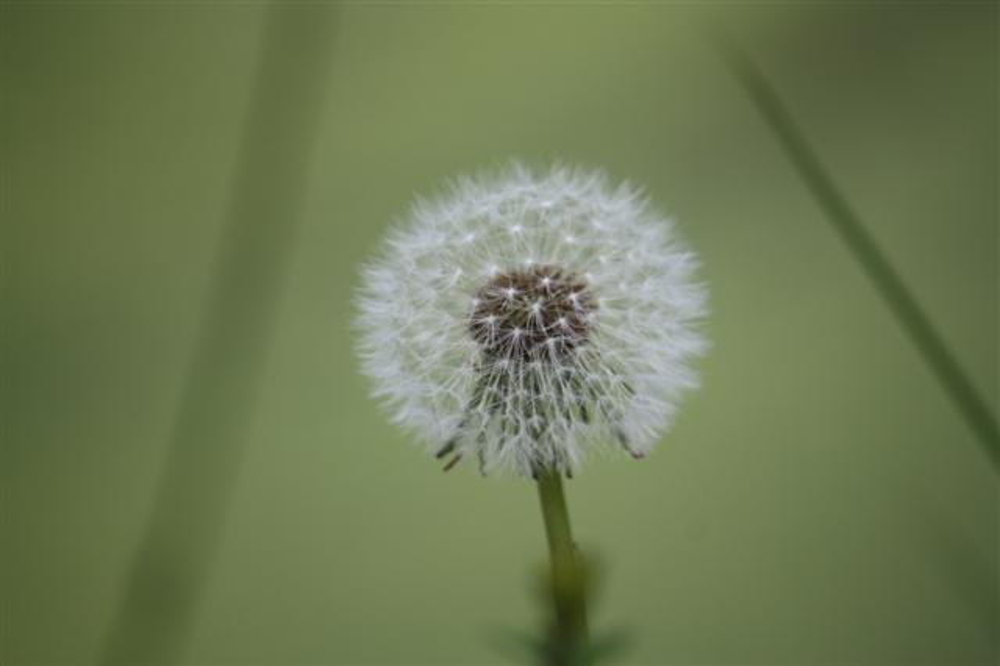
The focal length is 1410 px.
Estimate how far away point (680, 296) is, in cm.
18.7
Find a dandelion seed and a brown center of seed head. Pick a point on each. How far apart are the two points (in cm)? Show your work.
Dandelion seed: pixel (532, 322), depth ≈ 17.4 cm
Brown center of seed head: pixel (532, 315), depth ≈ 17.4 cm
Gap in the image plane ≈ 0.1 cm
Depth gap = 17.4 - 17.4 = 0.0 cm
Straight-line distance = √(gap in the image plane² + depth gap²) = √(0.1² + 0.0²) = 0.1 cm
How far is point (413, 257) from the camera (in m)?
0.195
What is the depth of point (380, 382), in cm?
18.3
